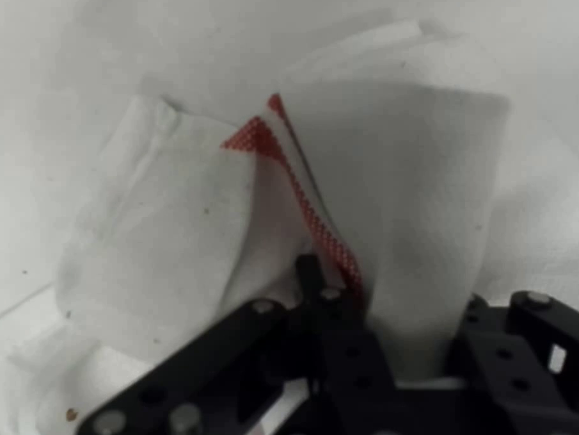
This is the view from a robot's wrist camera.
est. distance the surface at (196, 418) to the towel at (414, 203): 7.7 centimeters
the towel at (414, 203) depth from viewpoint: 12.7 centimeters
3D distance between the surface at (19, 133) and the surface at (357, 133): 11.5 centimeters
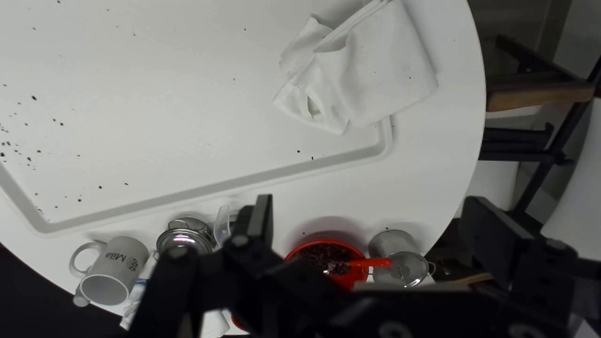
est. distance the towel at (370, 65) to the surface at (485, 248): 34.9 centimeters
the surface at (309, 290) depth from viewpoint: 8.7 centimeters
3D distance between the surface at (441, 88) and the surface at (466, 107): 5.4 centimeters
